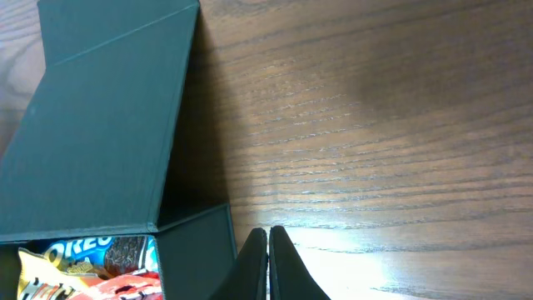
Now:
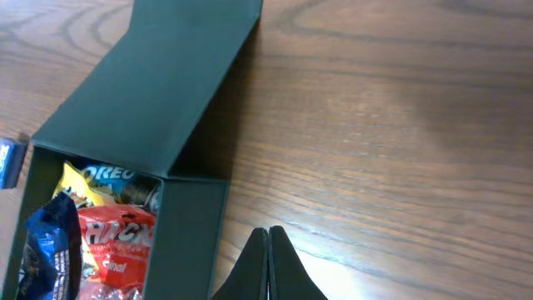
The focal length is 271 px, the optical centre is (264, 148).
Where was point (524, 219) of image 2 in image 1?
out of view
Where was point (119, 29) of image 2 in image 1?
[35, 71]
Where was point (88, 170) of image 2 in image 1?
[53, 249]
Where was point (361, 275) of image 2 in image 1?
[415, 256]
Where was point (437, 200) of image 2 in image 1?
[472, 145]
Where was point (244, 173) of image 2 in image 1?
[243, 188]
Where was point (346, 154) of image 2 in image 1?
[353, 128]
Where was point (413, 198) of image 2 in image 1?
[445, 152]
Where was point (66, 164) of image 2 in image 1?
[21, 252]
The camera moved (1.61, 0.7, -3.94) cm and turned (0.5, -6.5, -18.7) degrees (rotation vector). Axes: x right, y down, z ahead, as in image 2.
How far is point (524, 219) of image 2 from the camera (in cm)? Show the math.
Match in image 1: out of view, so can't triangulate
Depth by eye ≈ 16.3 cm
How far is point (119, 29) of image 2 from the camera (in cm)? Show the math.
Match in image 1: (35, 71)
Lens distortion: small
Without the rotation = (35, 71) rotated by (-0.5, 6.5, 18.7) degrees = (116, 20)
Shift in y = 20 - 29 = -9 px, too small to triangulate
Depth by eye ≈ 36.9 cm
